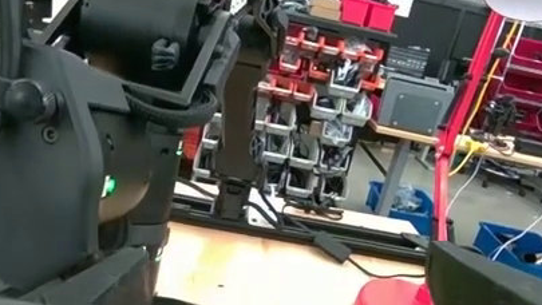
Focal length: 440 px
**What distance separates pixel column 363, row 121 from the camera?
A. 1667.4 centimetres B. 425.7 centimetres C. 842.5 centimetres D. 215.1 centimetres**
D

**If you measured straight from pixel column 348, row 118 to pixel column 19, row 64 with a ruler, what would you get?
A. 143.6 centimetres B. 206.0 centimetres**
B

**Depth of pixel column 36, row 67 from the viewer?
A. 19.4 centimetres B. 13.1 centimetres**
B

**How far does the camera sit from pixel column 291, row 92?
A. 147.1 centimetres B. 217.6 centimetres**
B

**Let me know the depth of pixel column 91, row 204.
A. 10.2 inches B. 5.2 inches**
B

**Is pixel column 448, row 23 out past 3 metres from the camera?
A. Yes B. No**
A

